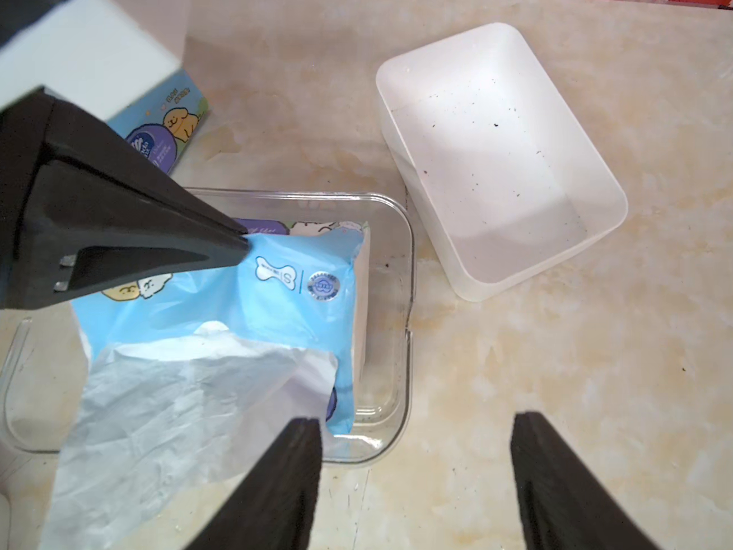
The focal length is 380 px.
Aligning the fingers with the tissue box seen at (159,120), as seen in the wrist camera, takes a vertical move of 0.029 metres up.
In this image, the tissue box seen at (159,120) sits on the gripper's left.
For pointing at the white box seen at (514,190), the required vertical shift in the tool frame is down.
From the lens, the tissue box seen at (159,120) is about 0.292 metres away.
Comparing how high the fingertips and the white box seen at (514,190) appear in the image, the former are lower.
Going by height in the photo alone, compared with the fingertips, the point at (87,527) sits lower.
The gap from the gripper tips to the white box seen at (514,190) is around 0.258 metres.
